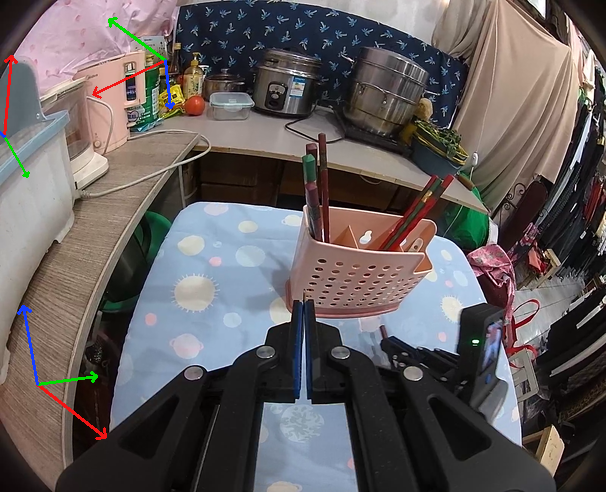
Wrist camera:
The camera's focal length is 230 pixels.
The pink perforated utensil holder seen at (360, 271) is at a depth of 9.9 inches.
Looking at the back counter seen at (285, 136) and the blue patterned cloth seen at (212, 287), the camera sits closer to the blue patterned cloth.
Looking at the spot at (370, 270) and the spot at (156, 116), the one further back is the spot at (156, 116).
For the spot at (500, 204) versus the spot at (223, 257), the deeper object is the spot at (500, 204).
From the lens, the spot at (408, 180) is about 25.6 inches away.
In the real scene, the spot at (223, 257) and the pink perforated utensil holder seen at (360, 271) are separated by 8.6 inches, point to point.
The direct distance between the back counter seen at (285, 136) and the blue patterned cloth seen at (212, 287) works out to 20.8 inches.
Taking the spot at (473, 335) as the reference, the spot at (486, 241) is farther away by 30.5 inches.
